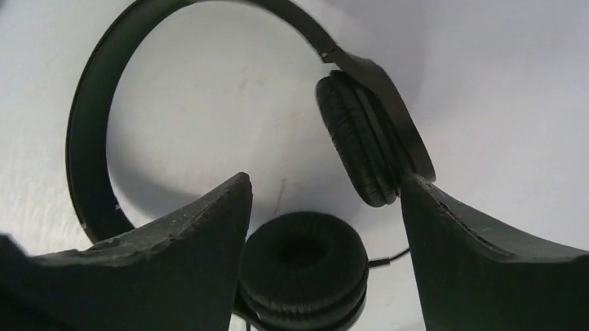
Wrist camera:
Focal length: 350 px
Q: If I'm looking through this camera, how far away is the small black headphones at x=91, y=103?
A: I'd say 0.182 m.
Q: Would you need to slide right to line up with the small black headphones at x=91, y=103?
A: No.
